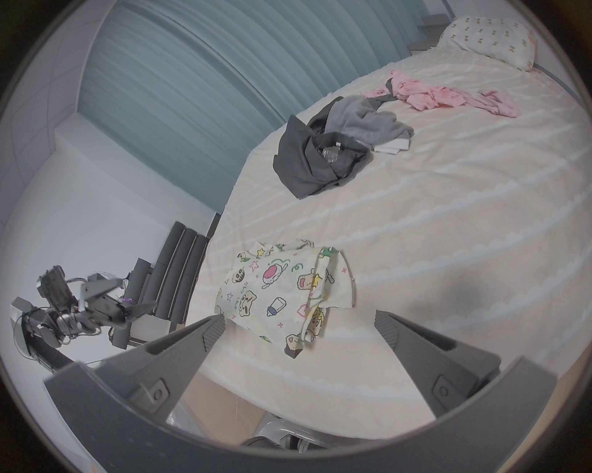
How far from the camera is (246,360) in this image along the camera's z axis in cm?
26.8

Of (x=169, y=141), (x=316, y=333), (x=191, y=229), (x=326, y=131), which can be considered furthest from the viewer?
(x=191, y=229)

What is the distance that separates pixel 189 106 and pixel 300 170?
1.678 m

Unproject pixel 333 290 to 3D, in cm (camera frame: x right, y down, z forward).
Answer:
(5.7, 8.0, 22.8)

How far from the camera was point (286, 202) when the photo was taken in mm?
460

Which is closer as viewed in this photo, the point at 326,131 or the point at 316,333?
the point at 316,333

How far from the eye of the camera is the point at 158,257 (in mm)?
1485

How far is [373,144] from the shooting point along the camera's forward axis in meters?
0.300

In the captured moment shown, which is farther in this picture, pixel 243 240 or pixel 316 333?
pixel 243 240

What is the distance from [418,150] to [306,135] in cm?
25.5

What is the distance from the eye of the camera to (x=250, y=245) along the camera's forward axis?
0.470 meters

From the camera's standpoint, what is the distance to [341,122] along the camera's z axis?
1.141ft

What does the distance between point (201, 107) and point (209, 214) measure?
1.502 m

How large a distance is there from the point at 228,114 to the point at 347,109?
1445 mm

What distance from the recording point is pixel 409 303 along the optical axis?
0.164 metres

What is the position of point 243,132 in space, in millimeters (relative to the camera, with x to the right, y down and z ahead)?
(-523, -1049, 1379)

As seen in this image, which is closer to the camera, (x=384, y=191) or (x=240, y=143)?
(x=384, y=191)

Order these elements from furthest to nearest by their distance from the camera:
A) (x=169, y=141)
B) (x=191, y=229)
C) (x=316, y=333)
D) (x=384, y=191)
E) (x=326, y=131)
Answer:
(x=191, y=229) > (x=169, y=141) > (x=326, y=131) > (x=384, y=191) > (x=316, y=333)

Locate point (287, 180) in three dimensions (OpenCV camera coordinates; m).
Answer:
(-0.022, -0.159, 0.436)

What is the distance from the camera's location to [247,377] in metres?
0.244

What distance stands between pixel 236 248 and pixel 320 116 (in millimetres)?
494

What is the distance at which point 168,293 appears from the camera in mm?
1431

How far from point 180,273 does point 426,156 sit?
2.226m
